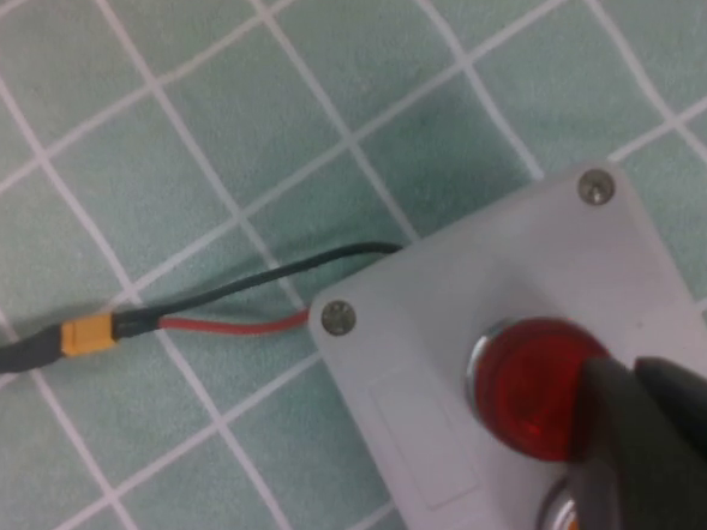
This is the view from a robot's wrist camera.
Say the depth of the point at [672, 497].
7.3 centimeters
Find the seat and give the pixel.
not in the image
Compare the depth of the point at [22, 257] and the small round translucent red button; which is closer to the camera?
the small round translucent red button
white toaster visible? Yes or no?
no
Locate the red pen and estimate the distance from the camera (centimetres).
no red pen in this image
